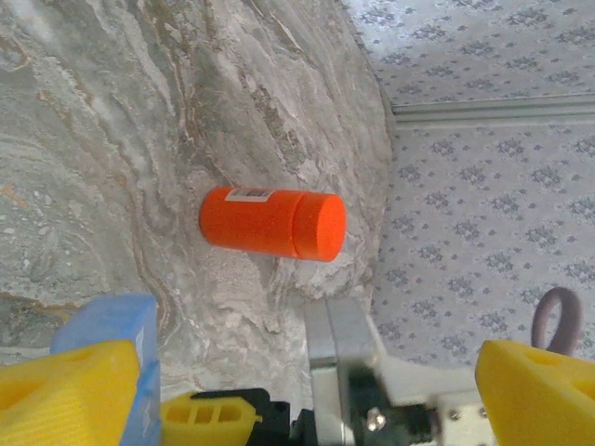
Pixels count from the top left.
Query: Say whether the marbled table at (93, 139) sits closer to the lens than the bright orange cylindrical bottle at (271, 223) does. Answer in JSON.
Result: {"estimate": true}
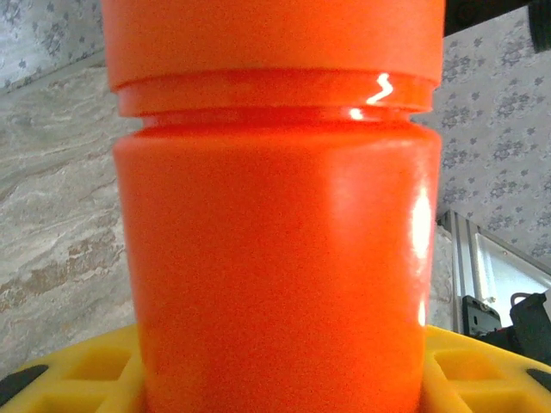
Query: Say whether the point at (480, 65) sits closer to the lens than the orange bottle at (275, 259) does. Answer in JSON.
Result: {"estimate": false}
